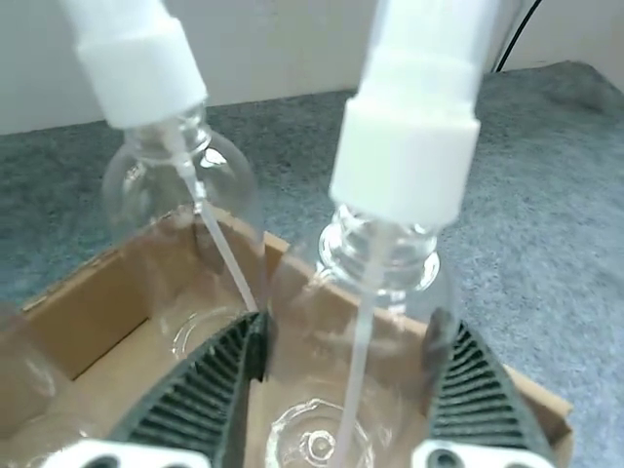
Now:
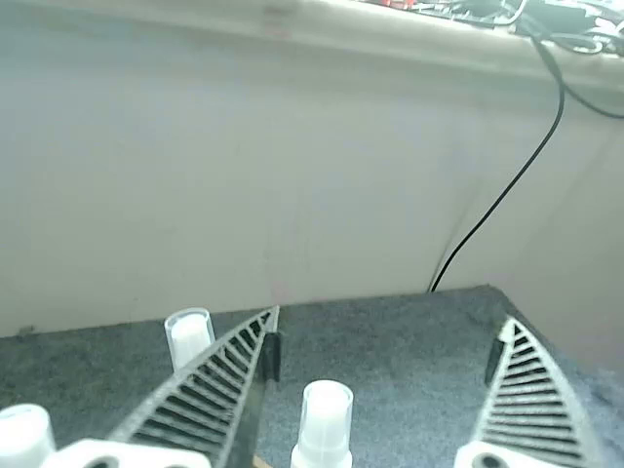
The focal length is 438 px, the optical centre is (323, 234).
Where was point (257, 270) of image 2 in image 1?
[264, 37]
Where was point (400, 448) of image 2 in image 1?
[472, 238]
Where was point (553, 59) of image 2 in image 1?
out of view
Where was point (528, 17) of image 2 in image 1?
out of view
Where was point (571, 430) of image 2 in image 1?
on the gripper
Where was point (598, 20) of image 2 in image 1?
out of view
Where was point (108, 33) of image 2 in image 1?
out of view
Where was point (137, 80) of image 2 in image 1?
out of view
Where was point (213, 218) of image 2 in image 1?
out of view
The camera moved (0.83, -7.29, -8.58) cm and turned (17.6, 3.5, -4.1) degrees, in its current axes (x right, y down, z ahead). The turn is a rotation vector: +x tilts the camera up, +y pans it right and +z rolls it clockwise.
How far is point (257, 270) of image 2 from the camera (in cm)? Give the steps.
In image 1: (264, 37)
Lens distortion: small
With the camera's turn undone = (264, 37) rotated by (-17.6, -3.5, 4.1) degrees = (251, 178)
Shift in y = 178 - 270 = -92 px
Pixels from centre = 178 - 234 = -56 px
Depth = (focal length * move down - pixels from centre * move ahead) / shift = (438 * (-7.29) - (-56) * (-8.58)) / (-92) = (-3193.02 - 480.48) / (-92) = -3673.5 / (-92) = 39.9 cm
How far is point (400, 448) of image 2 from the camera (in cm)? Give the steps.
In image 1: (472, 238)
Lens distortion: small
With the camera's turn undone = (472, 238) rotated by (-17.6, -3.5, 4.1) degrees = (444, 386)
Shift in y = 386 - 448 = -62 px
Pixels from centre = 386 - 234 = 152 px
Depth = (focal length * move down - pixels from centre * move ahead) / shift = (438 * (-7.29) - 152 * (-8.58)) / (-62) = (-3193.02 - (-1304.16)) / (-62) = -1888.86 / (-62) = 30.5 cm
